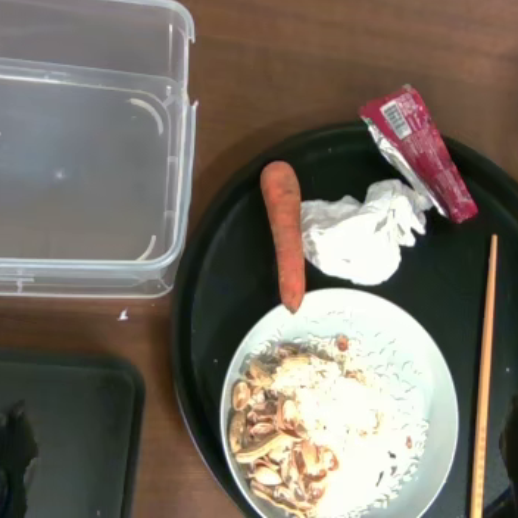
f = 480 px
[request] Along whichever side is longest, how long is the red wrapper in centimetres?
[reply] Probably 13cm.
[request] Measure the width of the red wrapper from the image. [centimetres]
[reply] My estimate is 5cm.
